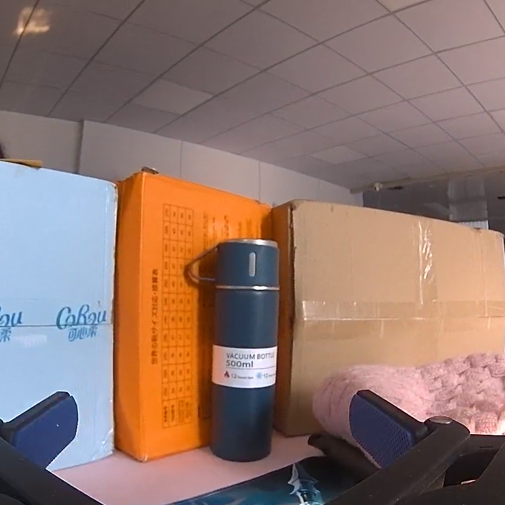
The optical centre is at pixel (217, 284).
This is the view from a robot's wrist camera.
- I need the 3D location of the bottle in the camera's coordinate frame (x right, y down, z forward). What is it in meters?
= (0.030, 0.055, 0.395)
